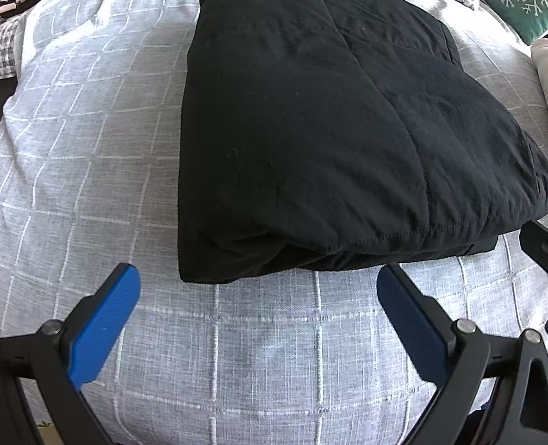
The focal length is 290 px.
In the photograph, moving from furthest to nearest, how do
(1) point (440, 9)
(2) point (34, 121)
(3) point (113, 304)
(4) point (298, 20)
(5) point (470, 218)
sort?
1. (1) point (440, 9)
2. (2) point (34, 121)
3. (4) point (298, 20)
4. (5) point (470, 218)
5. (3) point (113, 304)

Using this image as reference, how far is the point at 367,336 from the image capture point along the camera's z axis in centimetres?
19.4

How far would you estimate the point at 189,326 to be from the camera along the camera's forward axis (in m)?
0.192

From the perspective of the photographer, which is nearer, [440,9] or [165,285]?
[165,285]

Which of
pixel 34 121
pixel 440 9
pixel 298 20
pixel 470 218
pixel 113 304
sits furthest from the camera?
pixel 440 9

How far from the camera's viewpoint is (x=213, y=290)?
0.666 feet

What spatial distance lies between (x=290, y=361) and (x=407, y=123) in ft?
0.577

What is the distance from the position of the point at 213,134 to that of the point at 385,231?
0.112m

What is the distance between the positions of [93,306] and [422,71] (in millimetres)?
255

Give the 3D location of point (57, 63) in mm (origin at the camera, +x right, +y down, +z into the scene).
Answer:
(-348, -245, 304)

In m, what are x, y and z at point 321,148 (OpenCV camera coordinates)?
(0.025, -0.039, 0.145)

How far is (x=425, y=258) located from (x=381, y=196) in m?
0.100

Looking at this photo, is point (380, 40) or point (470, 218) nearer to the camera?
point (470, 218)

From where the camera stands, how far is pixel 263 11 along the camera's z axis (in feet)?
0.666

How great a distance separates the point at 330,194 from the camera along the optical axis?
13.9 cm

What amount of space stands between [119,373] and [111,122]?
0.250 metres

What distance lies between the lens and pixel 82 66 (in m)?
0.301

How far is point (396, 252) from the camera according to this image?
6.04 inches

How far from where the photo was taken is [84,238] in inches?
8.27

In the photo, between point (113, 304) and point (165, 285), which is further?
point (165, 285)

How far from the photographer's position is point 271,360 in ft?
0.609

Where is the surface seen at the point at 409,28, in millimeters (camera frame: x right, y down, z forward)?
(143, -191, 216)

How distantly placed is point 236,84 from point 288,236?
0.107 metres
